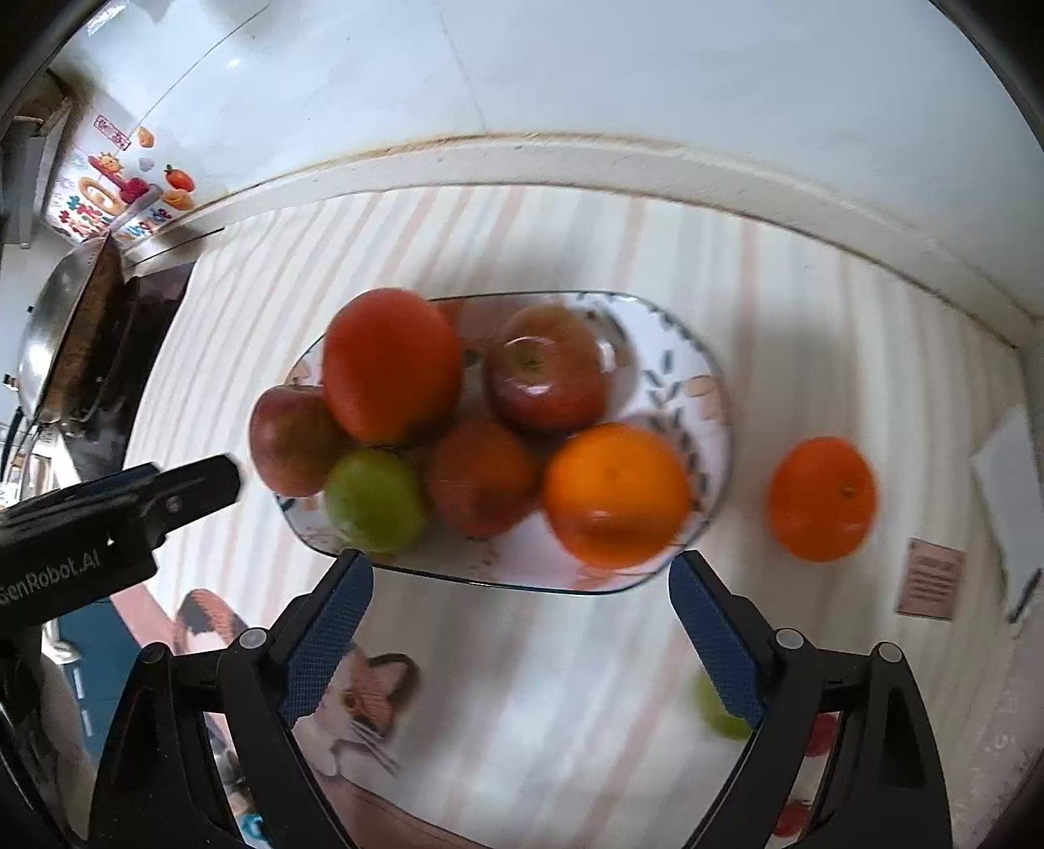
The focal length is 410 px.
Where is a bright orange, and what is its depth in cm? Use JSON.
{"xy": [617, 494], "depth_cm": 15.2}
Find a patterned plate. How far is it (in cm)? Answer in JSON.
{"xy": [705, 399], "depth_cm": 18.7}
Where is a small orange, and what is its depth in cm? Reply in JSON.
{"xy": [823, 500], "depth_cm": 14.3}
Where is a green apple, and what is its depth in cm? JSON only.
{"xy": [374, 500], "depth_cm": 17.9}
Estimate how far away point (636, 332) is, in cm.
20.8
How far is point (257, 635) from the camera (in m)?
0.07
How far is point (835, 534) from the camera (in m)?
0.14
